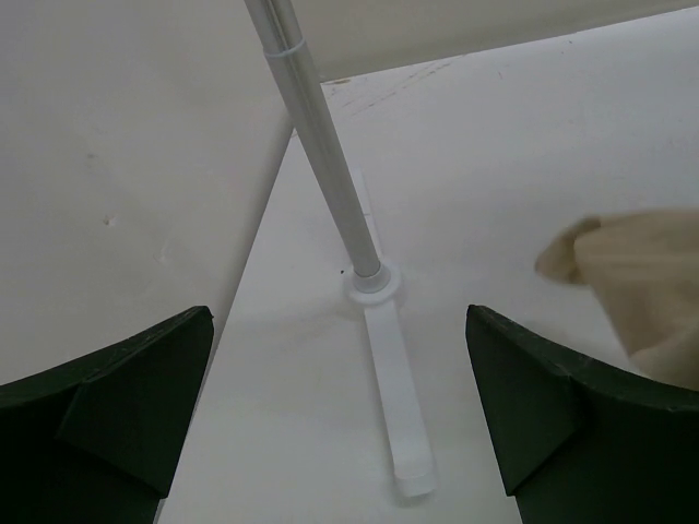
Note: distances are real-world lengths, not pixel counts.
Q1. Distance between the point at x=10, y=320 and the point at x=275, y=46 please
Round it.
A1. Around 9 inches, point to point.

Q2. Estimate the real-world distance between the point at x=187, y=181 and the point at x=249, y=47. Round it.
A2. Close to 9 inches.

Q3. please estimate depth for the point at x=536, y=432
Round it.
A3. 4 inches from the camera.

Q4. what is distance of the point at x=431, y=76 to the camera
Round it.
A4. Looks like 24 inches.

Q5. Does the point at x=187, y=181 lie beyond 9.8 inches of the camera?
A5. yep

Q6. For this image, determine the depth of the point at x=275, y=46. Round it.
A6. 8 inches or so.

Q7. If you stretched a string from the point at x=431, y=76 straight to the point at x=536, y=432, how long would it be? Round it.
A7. Roughly 24 inches.

